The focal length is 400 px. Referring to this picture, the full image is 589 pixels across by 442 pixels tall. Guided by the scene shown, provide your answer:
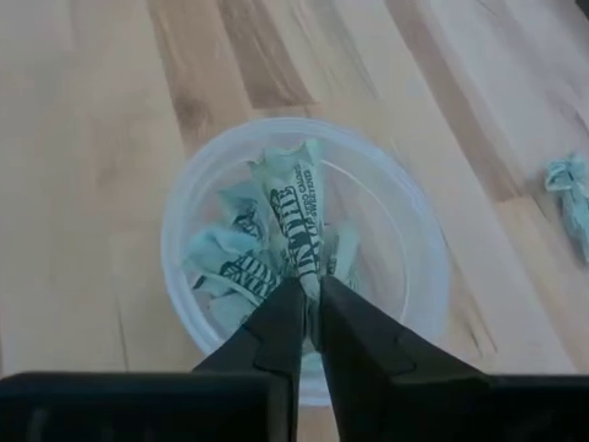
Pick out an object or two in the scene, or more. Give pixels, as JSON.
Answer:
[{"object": "cup", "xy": [383, 258]}]

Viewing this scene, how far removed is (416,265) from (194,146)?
12.4cm

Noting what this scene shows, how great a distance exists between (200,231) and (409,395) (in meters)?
0.09

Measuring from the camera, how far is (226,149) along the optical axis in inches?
5.84

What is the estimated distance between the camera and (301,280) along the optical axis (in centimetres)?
11.1

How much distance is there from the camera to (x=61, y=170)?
179mm

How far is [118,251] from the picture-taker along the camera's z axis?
0.17 metres

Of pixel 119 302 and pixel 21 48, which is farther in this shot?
pixel 21 48

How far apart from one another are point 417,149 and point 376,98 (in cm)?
4.2

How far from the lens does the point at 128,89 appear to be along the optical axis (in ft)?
0.68

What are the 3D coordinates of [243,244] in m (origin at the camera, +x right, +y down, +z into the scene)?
(-0.017, 0.008, 0.133)

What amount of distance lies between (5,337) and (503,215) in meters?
0.27

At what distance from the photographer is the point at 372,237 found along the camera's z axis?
0.22 meters

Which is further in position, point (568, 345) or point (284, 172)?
point (568, 345)

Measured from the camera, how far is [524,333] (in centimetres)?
22.2

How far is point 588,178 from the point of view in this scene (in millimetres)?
294

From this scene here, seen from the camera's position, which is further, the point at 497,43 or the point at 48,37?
the point at 497,43

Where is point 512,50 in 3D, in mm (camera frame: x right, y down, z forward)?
(175, -137, 331)
